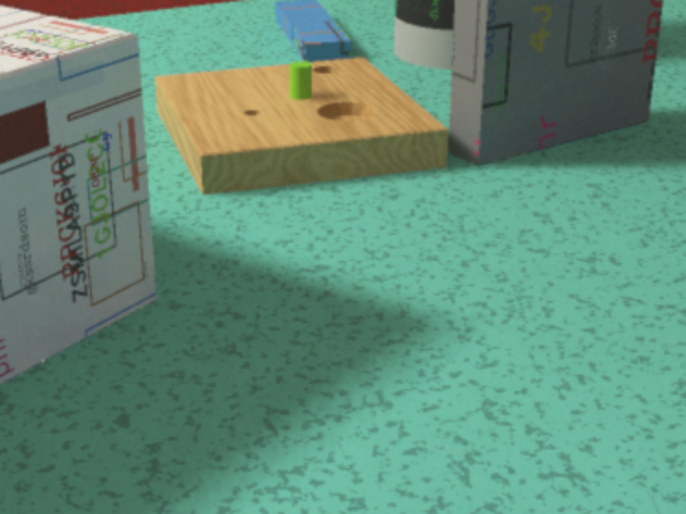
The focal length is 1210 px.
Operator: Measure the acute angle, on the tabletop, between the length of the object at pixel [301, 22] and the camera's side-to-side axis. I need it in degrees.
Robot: ~78°
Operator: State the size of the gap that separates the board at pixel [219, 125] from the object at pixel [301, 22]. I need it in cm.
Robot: ~3.7 cm
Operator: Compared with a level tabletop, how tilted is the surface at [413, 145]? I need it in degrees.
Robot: ~90°
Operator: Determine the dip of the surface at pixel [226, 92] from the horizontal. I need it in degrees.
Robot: ~0°
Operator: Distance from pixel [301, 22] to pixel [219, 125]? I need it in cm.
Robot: ~14.0 cm
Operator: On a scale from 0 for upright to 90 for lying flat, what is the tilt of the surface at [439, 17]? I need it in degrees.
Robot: ~0°
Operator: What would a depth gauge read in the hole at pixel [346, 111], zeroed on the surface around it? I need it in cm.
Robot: ~0.4 cm
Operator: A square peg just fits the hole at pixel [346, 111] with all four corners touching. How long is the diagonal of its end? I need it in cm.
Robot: ~1.8 cm
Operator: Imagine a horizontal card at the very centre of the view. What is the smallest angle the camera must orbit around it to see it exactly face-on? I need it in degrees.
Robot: ~65°
